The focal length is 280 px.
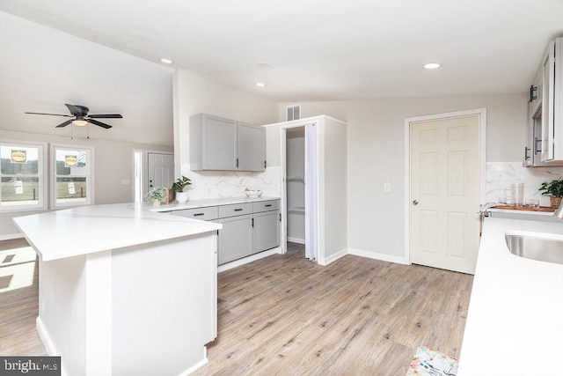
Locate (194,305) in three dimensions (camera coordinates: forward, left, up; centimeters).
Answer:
(180, 57, -77)

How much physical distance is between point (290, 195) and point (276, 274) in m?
2.10

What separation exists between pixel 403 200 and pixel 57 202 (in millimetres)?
7137

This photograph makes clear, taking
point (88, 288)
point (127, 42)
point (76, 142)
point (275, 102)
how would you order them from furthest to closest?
point (76, 142) > point (275, 102) > point (127, 42) > point (88, 288)

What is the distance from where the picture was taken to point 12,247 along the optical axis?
489 cm

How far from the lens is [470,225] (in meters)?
3.50

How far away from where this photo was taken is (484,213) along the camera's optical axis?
3.16m

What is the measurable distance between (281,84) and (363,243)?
2.67 meters

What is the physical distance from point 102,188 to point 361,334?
6.92 meters

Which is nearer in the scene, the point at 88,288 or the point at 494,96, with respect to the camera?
the point at 88,288

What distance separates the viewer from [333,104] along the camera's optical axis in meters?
4.51

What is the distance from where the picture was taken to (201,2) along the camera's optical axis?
6.48 ft

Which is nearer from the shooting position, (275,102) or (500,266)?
(500,266)

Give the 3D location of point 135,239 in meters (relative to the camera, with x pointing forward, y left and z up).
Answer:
(1.45, 0.77, -0.27)

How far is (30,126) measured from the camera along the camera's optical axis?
5477 mm

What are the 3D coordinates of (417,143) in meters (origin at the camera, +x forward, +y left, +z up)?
(3.84, -1.90, 0.63)

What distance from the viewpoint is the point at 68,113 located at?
199 inches

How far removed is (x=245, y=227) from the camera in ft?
12.7

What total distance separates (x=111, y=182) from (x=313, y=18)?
6.77 meters

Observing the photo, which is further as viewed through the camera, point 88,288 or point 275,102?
point 275,102

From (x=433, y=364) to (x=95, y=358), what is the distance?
1776 mm

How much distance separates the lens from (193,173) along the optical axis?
12.5 feet

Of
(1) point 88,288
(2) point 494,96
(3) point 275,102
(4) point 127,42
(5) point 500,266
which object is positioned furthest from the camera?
(3) point 275,102
